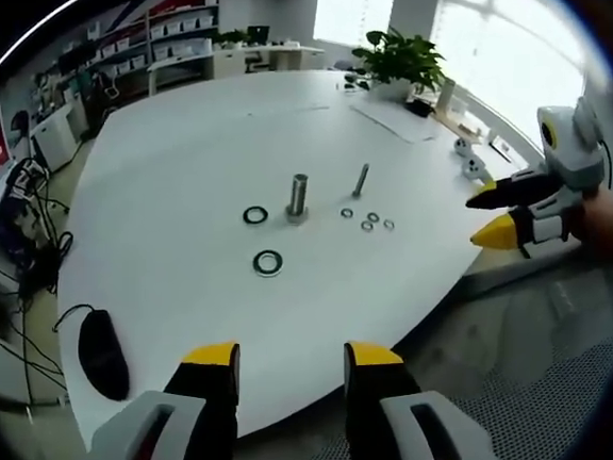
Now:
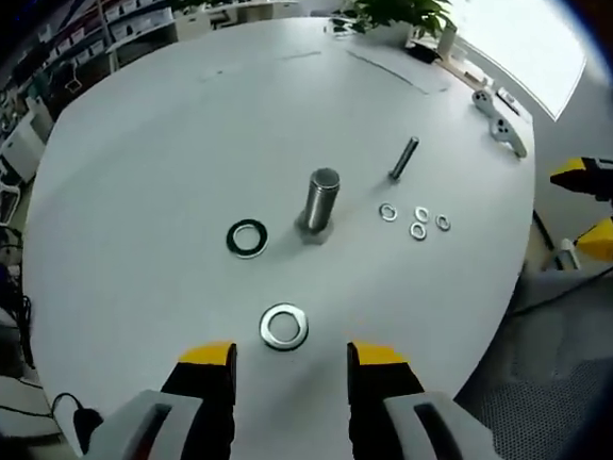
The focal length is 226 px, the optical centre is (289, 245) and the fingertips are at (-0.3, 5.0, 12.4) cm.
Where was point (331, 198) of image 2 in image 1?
[303, 189]
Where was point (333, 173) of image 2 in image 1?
[306, 176]
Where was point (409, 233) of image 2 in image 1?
[360, 227]
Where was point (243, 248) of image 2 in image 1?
[251, 220]
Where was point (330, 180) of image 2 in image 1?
[304, 179]
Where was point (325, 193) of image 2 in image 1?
[300, 186]
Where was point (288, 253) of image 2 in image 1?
[278, 227]
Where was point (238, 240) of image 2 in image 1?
[249, 216]
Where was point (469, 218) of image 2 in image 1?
[411, 222]
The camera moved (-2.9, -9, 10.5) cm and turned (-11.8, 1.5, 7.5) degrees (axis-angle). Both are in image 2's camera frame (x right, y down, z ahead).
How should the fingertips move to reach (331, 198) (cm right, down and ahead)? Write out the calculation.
Same point in image 1: (303, 189)
Lens distortion: small
Corrected for the turn = (303, 189) rotated by (11.8, -1.5, -7.5) degrees = (287, 135)
Disparity in y = 135 - 198 = -63 px
Pixels from centre = 135 - 245 = -110 px
Depth = (focal length * move down - pixels from centre * move ahead) / disparity = (226 * (-9) - (-110) * 10.5) / (-63) = (-2034 - (-1155)) / (-63) = -879 / (-63) = 14.0 cm
Right of the camera = (x - centre x) * depth / focal length = (331 - 289) * 14.0 / 226 = 2.6 cm
Down from the camera = (y - centre y) * depth / focal length = (198 - 245) * 14.0 / 226 = -2.9 cm
Offset = (right, down, depth) - fingertips = (2.6, -2.9, 14.0) - (-0.3, 5.0, 12.4) = (2.9, -7.9, 1.6) cm
Between the fingers? no
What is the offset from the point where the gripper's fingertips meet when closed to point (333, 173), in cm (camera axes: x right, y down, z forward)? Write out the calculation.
Same point in image 1: (306, 176)
Lens distortion: small
Corrected for the turn = (306, 176) rotated by (11.8, -1.5, -7.5) degrees = (288, 120)
Disparity in y = 120 - 173 = -53 px
Pixels from centre = 120 - 245 = -125 px
Depth = (focal length * move down - pixels from centre * move ahead) / disparity = (226 * (-9) - (-125) * 10.5) / (-53) = (-2034 - (-1312.5)) / (-53) = -721.5 / (-53) = 13.6 cm
Right of the camera ≈ 2.8 cm
Down from the camera ≈ -4.6 cm
Offset = (right, down, depth) - fingertips = (2.8, -4.6, 13.6) - (-0.3, 5.0, 12.4) = (3.1, -9.6, 1.2) cm
Between the fingers? no
